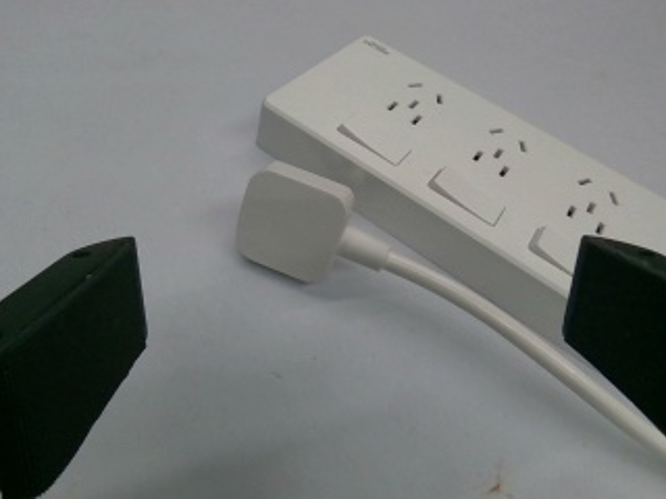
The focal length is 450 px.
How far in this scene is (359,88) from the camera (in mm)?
207

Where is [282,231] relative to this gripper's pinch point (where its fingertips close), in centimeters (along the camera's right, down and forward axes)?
(-2.6, -1.3, 4.4)

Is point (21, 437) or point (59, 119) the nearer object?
point (21, 437)

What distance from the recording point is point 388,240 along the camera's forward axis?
19.0cm

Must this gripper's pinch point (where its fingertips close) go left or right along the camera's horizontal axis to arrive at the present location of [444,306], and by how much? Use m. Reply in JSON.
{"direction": "right", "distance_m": 0.035}

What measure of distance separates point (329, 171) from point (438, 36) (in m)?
0.171

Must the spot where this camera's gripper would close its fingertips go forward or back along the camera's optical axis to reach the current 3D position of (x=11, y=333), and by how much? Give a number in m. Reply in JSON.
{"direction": "back", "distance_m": 0.055}

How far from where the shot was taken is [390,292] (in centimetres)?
17.5

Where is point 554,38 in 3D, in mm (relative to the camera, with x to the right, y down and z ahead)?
(164, -156, 334)

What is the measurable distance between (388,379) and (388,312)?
0.026 meters

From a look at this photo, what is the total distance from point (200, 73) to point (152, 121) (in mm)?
44

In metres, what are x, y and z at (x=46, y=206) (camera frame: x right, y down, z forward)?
(-0.108, -0.016, 0.166)

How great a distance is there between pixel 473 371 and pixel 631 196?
111 mm

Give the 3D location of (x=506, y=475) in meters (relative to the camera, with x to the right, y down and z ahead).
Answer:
(0.055, 0.072, 0.144)

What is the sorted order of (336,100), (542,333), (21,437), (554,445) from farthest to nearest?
(336,100), (542,333), (554,445), (21,437)

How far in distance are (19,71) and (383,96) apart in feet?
0.555

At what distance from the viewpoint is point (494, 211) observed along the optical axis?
0.176m

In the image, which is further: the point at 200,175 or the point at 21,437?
the point at 200,175

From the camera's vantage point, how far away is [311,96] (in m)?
0.196

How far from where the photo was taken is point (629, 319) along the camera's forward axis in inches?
3.25

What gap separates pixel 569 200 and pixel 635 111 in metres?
0.159

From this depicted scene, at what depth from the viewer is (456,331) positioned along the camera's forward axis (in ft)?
0.559

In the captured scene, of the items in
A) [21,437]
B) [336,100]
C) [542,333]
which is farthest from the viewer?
[336,100]

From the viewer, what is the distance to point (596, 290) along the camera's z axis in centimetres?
8.9

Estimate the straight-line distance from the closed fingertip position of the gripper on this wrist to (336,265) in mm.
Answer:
65

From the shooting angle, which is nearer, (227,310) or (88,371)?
(88,371)

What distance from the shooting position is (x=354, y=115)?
19.3 cm
